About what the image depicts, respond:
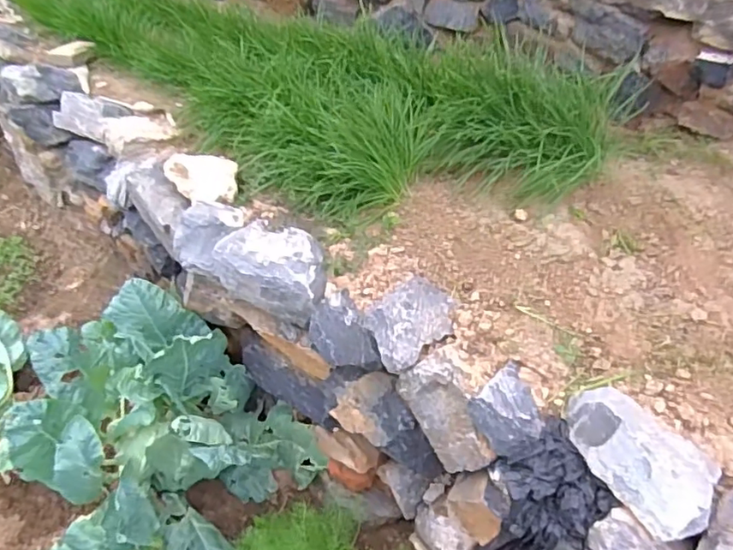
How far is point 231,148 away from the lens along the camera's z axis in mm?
1476

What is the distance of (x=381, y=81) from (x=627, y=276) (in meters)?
0.734

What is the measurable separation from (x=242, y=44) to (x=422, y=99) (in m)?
0.643

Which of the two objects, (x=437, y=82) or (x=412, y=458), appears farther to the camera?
(x=437, y=82)

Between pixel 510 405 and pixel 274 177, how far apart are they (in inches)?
31.19

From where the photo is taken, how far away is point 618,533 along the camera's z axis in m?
0.769

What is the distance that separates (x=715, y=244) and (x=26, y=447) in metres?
1.433

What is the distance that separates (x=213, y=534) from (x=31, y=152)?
153.2cm

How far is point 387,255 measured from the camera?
45.38 inches

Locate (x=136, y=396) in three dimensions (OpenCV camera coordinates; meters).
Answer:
(-0.536, 0.282, 1.310)

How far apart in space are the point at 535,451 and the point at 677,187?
0.788 meters

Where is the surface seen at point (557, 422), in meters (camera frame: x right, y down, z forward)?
(0.293, 0.226, 0.870)

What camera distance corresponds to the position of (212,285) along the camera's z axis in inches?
52.50

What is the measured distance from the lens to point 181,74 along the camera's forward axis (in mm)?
1773

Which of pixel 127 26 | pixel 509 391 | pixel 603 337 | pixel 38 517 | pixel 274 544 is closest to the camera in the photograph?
pixel 509 391

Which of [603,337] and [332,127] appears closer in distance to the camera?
[603,337]

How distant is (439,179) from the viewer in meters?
1.408

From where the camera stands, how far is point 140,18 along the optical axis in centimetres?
198.0

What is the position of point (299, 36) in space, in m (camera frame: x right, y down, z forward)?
(-0.190, -0.672, 1.591)

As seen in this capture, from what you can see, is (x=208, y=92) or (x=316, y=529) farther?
(x=208, y=92)

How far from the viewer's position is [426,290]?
41.22 inches

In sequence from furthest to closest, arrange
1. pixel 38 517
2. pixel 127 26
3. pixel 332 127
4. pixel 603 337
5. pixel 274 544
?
pixel 127 26, pixel 38 517, pixel 332 127, pixel 274 544, pixel 603 337

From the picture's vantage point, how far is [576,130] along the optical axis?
1257 millimetres
